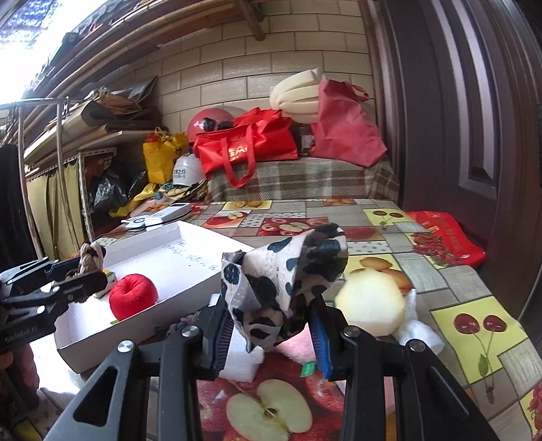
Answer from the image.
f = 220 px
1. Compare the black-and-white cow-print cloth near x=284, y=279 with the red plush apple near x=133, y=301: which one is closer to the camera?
the black-and-white cow-print cloth
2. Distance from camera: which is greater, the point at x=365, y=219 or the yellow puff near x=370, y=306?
the point at x=365, y=219
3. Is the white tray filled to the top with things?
No, it's mostly empty.
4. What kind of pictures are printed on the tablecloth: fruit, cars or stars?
Fruit
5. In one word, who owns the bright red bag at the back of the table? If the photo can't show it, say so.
Unknown
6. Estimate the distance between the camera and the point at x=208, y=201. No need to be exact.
908 millimetres
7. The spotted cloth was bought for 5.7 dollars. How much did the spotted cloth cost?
The spotted cloth cost 5.7 dollars.
